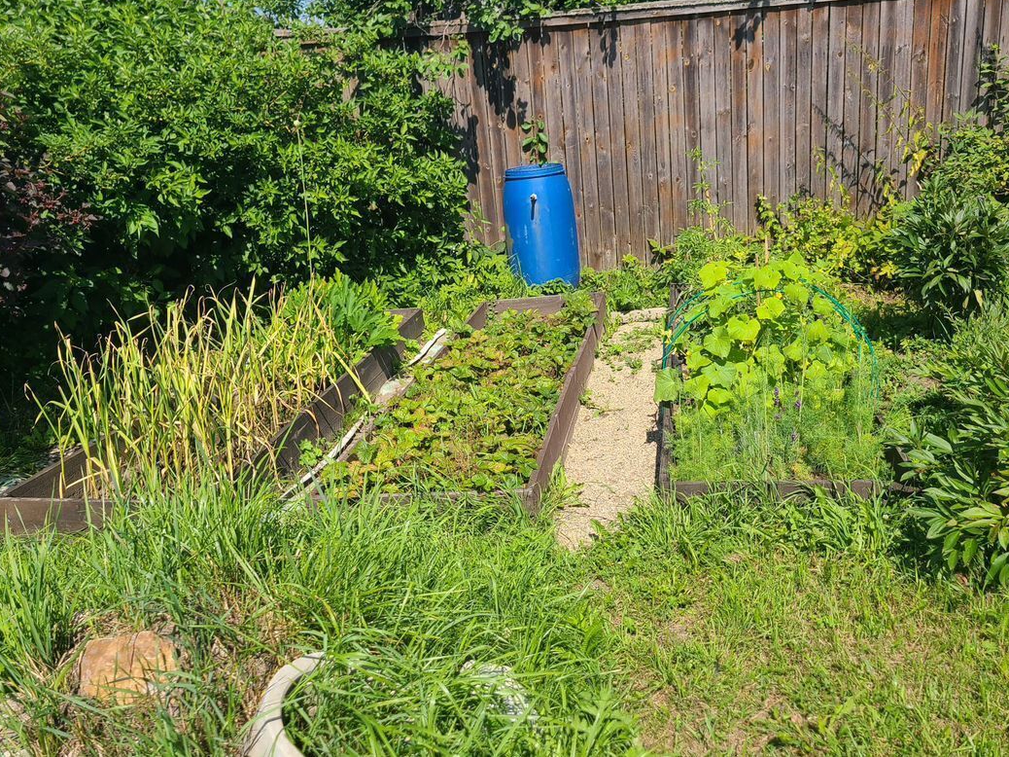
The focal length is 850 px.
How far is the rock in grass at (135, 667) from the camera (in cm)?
210.9
